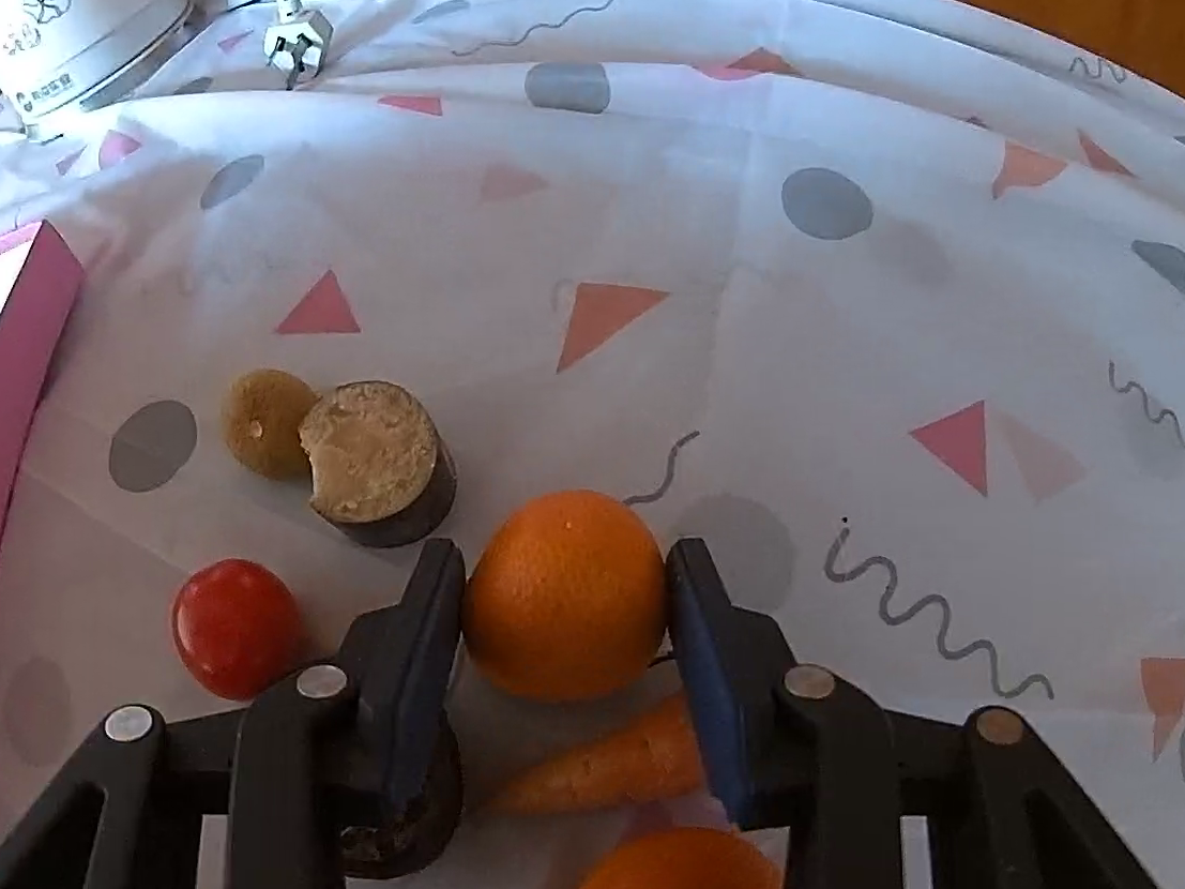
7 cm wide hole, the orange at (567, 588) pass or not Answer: yes
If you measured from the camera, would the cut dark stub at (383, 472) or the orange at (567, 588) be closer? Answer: the orange
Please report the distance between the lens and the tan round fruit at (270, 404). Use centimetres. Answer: 14.2 cm
